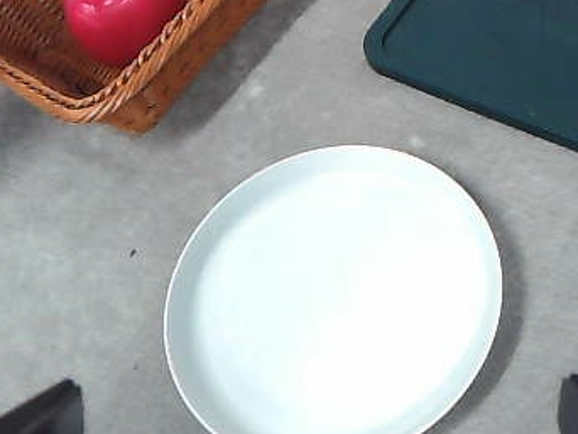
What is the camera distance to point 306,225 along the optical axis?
44.3 centimetres

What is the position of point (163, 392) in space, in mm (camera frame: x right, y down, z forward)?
(-69, 97, 423)

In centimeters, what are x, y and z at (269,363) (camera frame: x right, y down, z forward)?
(-1.0, 7.9, 40.7)

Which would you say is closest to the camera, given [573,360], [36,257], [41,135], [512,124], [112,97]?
[573,360]

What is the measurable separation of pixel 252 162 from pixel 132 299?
0.113 m

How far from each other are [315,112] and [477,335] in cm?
19.0

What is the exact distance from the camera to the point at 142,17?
509mm

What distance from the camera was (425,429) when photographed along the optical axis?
350mm

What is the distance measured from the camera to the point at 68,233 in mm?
504

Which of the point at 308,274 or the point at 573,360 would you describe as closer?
the point at 573,360

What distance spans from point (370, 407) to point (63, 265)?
226mm

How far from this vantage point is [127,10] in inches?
19.85

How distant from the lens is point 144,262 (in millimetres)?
473

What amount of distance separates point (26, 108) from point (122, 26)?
0.121m

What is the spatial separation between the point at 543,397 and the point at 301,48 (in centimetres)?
28.4

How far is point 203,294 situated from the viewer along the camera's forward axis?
43.9 cm

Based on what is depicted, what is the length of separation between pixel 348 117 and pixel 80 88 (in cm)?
21.0

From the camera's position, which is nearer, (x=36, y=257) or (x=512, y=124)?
(x=512, y=124)

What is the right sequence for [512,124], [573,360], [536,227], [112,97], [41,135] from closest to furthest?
1. [573,360]
2. [536,227]
3. [512,124]
4. [112,97]
5. [41,135]

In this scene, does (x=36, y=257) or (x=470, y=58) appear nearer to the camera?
(x=470, y=58)

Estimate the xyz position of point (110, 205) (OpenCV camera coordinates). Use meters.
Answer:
(-0.117, -0.008, 0.505)

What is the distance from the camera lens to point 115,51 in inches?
20.66

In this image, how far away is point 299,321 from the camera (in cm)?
41.4
